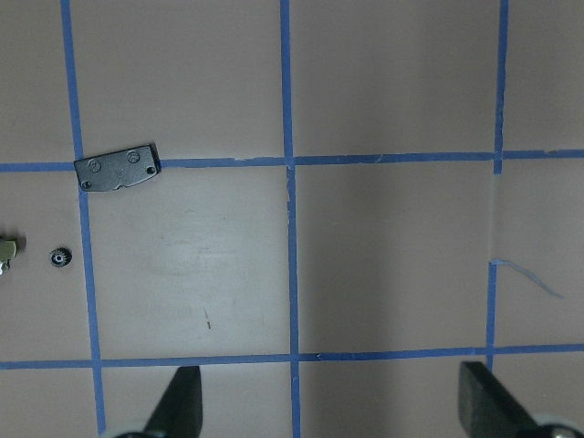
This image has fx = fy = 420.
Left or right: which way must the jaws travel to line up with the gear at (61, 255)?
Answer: Left
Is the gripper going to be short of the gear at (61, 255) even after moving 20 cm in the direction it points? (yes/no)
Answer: Yes
